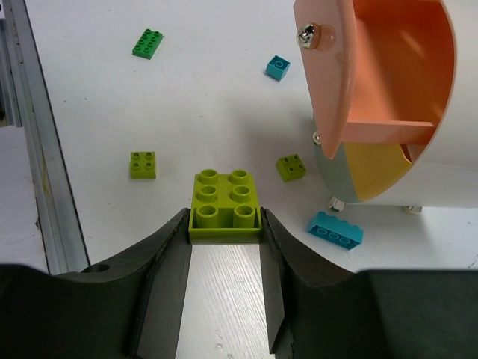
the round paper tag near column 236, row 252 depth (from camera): Not in this picture.
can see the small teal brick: Yes.
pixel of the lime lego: column 224, row 202
